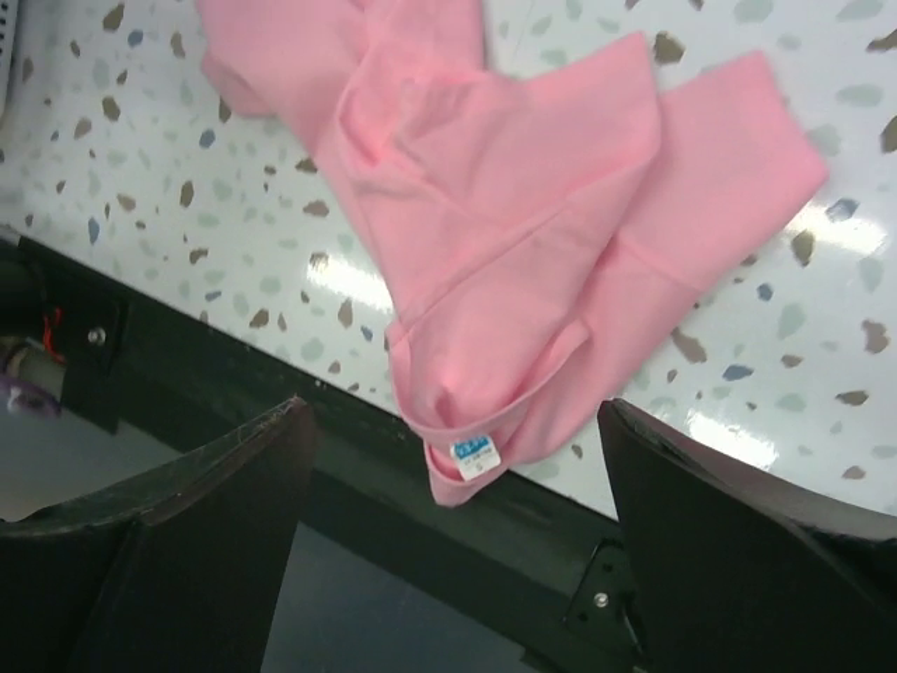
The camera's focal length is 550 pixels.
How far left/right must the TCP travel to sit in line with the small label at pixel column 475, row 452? Right 0.4 inches.
